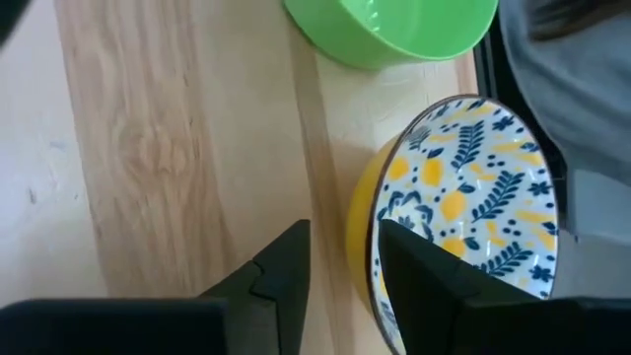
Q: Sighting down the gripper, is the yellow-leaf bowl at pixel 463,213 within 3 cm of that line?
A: no
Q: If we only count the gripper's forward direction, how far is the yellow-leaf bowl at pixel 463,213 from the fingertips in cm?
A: 5.7 cm
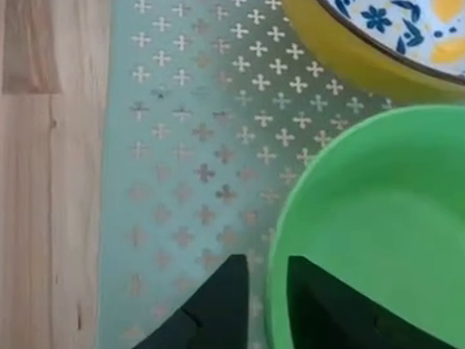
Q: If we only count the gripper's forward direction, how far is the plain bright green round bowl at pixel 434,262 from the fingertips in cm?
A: 3.2 cm
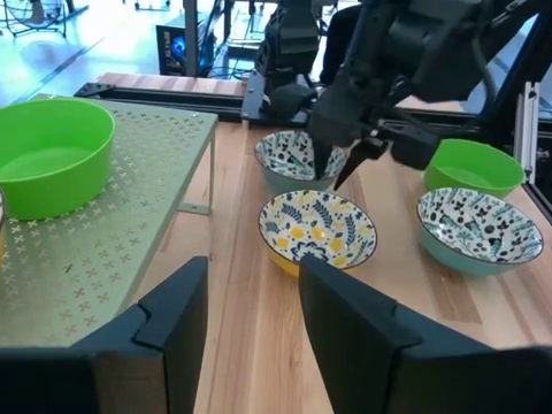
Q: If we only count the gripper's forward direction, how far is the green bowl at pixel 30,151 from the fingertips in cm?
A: 22.2 cm
